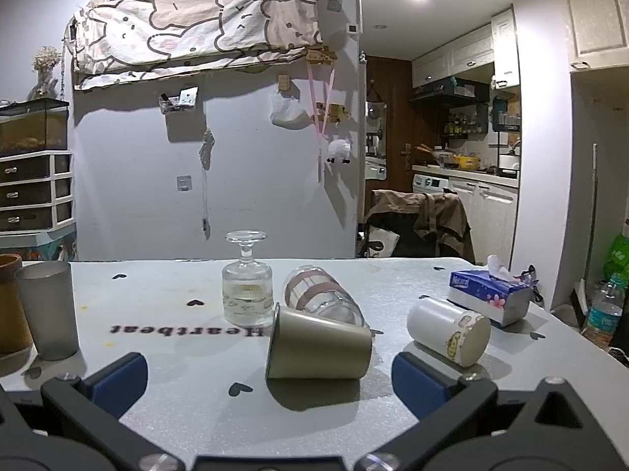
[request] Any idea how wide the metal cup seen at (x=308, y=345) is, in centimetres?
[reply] Close to 6.0 centimetres.
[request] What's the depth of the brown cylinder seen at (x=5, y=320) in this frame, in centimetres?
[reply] Maybe 39.7 centimetres.
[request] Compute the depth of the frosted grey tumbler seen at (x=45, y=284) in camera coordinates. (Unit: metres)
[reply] Estimated at 0.377 metres.
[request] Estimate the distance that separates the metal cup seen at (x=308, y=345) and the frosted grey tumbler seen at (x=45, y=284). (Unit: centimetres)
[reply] About 29.9 centimetres apart.
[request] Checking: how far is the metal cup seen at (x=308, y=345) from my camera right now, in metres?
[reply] 0.358 metres.
